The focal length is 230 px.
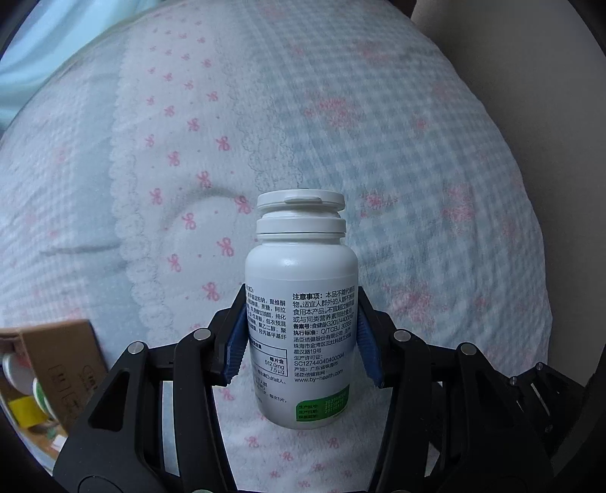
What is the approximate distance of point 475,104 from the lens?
265mm

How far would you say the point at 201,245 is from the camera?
0.591 ft

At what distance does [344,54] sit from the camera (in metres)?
0.23

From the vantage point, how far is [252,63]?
211 mm

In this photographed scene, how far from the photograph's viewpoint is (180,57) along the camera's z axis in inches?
8.04

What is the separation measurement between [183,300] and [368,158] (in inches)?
8.16

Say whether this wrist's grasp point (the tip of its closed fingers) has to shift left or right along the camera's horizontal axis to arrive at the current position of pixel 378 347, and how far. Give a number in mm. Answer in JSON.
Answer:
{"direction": "right", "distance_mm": 28}

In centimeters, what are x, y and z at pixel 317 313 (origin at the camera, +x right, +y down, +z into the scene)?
(0.5, 2.9, 8.1)

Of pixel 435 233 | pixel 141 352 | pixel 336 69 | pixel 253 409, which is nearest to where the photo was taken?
pixel 141 352

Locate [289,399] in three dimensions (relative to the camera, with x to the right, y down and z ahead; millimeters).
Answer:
(-6, 70, 80)

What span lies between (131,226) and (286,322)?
0.18 meters

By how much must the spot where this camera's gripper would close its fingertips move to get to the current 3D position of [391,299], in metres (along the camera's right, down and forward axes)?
(0.076, 0.024, 0.056)

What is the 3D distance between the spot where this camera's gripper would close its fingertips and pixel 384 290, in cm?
9.1

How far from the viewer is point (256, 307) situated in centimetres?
8.8

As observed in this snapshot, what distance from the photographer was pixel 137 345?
0.06 meters

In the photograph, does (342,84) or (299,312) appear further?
(342,84)

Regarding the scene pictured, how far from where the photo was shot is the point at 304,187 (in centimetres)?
19.4

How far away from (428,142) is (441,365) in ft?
0.74

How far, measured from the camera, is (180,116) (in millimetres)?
193

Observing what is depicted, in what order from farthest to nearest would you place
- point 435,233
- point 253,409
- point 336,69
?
point 336,69
point 435,233
point 253,409

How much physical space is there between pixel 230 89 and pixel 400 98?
18.9cm

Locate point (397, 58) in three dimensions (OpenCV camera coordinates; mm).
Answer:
(130, -242, 238)

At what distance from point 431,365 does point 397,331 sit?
0.066ft

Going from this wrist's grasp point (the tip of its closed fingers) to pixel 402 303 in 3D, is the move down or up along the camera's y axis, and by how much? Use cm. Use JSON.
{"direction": "down", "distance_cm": 2.8}

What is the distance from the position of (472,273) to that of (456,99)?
24.8 centimetres

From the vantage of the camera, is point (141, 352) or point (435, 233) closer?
point (141, 352)

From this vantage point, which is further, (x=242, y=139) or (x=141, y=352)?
(x=242, y=139)
